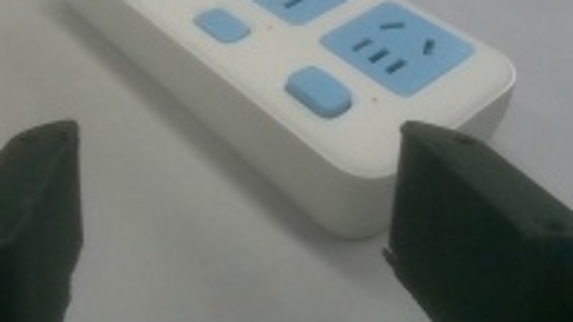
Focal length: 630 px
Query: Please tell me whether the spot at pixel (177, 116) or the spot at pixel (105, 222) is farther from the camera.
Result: the spot at pixel (177, 116)
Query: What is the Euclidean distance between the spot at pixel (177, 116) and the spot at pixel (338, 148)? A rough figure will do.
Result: 3 inches
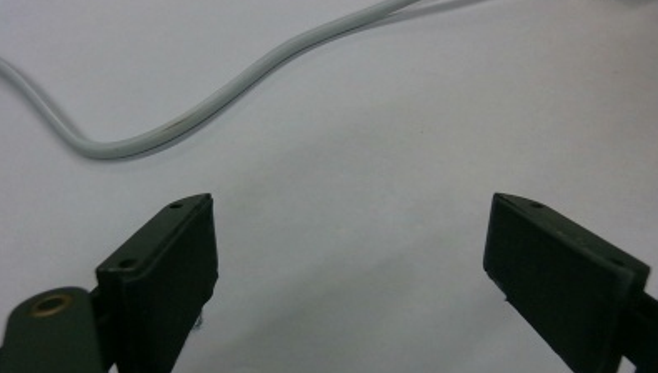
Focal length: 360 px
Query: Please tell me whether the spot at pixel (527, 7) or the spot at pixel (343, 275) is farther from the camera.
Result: the spot at pixel (527, 7)
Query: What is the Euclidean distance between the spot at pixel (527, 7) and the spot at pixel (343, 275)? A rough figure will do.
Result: 7 inches
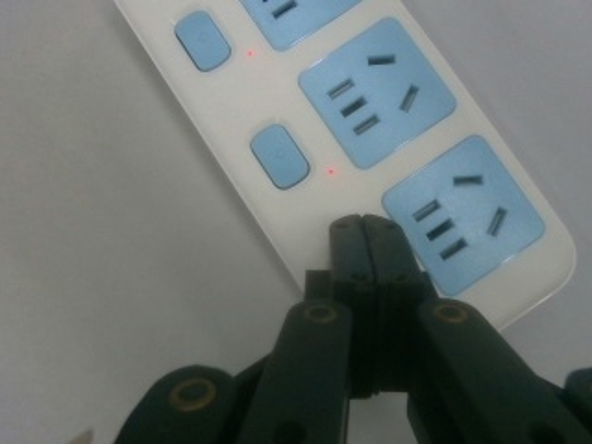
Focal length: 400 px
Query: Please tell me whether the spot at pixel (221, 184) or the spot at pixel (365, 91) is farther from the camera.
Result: the spot at pixel (221, 184)
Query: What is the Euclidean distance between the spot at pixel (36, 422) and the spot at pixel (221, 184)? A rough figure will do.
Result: 4 inches
